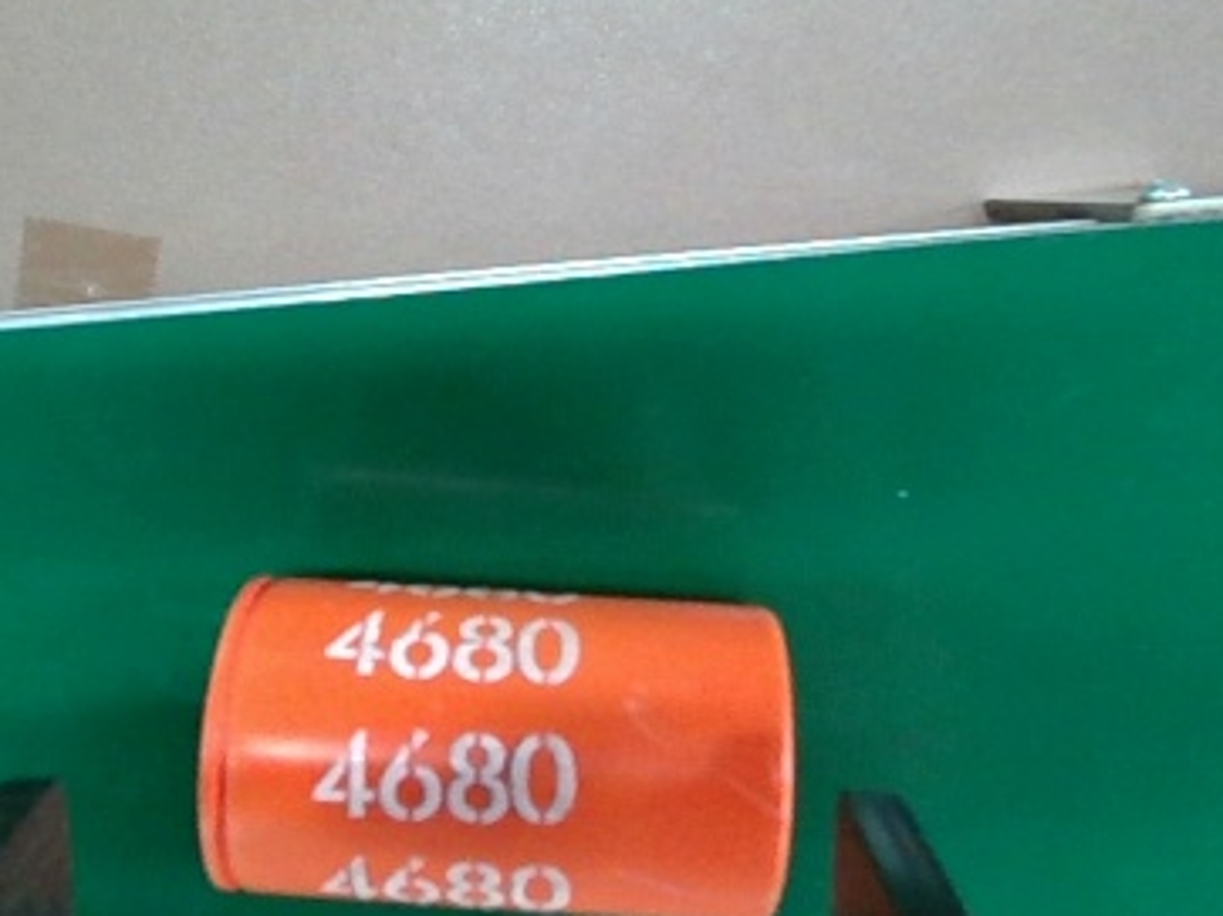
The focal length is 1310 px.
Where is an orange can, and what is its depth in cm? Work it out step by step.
Position in the image: (417, 745)
Opposite edges: (205, 733), (792, 768)
Apparent span = sqrt((792 - 205)^2 + (768 - 733)^2) = 588 px
Real span: about 7.9 cm
Distance = focal length * real span / apparent span = 1310 * 7.9 / 588 = 17.6 cm
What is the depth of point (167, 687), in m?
0.21
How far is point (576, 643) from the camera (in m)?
0.18
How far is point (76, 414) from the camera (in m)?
0.21
